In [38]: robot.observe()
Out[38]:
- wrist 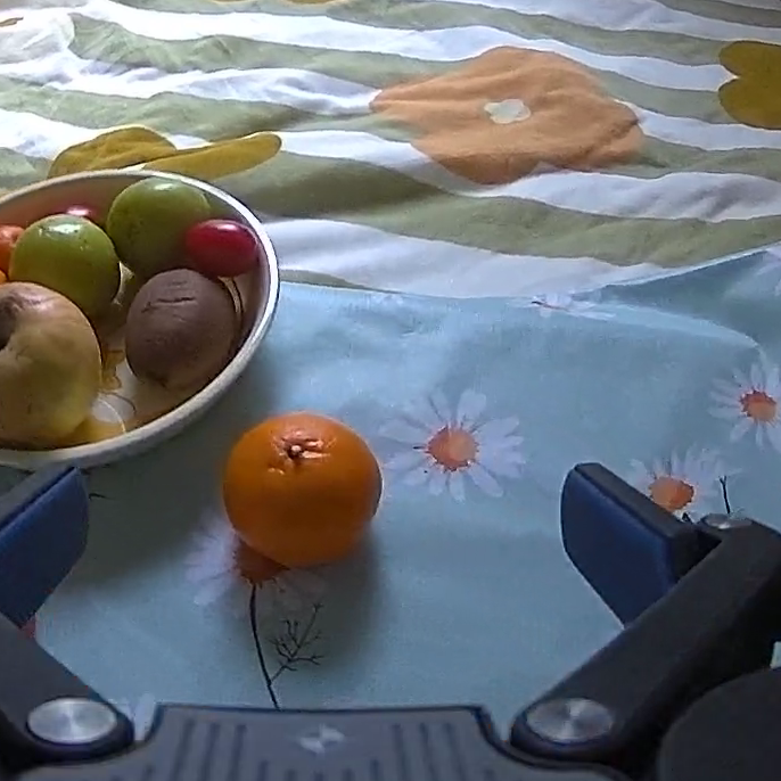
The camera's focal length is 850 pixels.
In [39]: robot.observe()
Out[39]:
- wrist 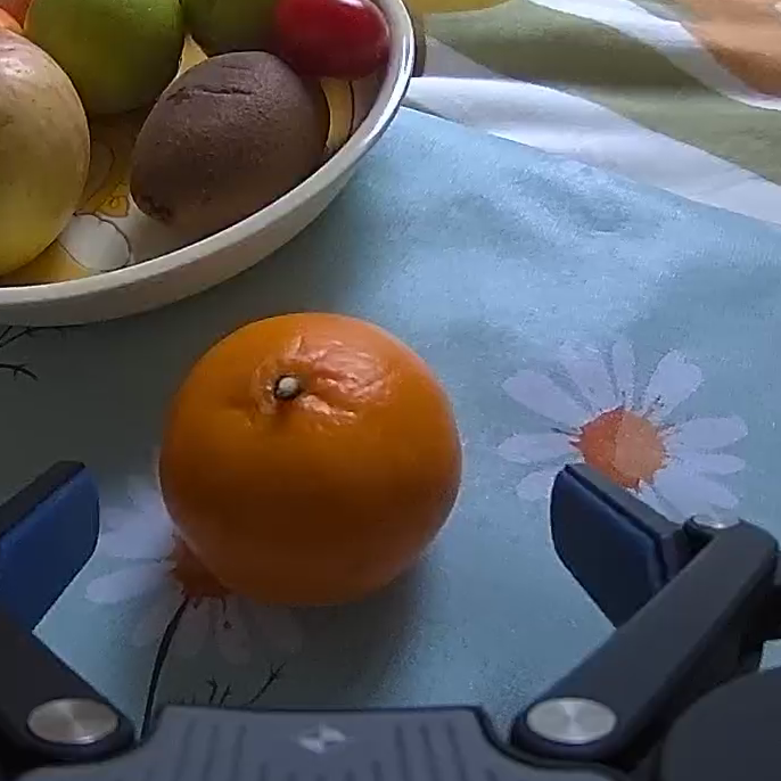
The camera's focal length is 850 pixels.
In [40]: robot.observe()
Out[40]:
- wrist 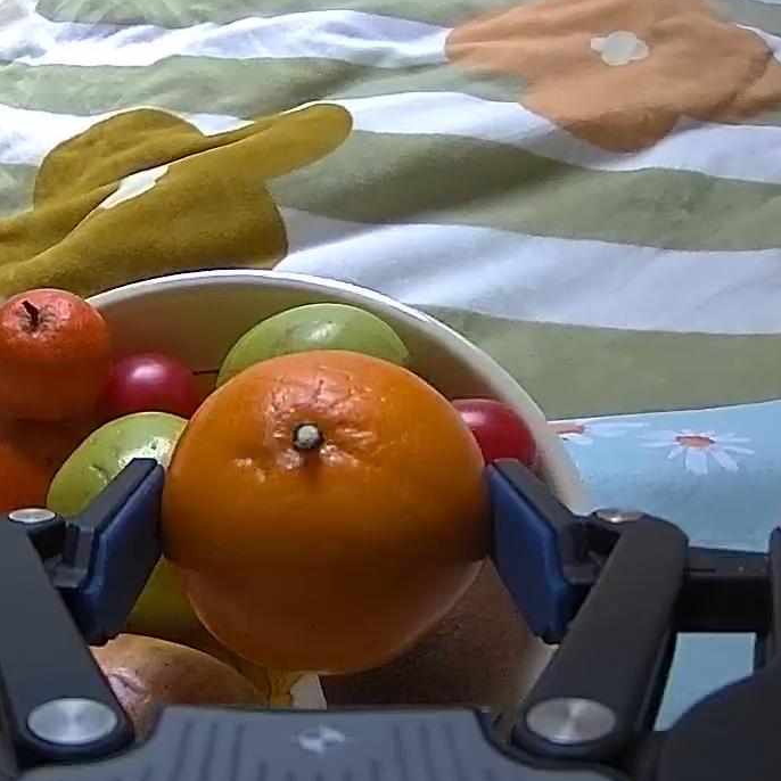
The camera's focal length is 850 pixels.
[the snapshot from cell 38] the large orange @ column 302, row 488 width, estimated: 6 cm
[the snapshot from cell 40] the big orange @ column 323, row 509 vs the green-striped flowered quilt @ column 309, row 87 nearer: the big orange
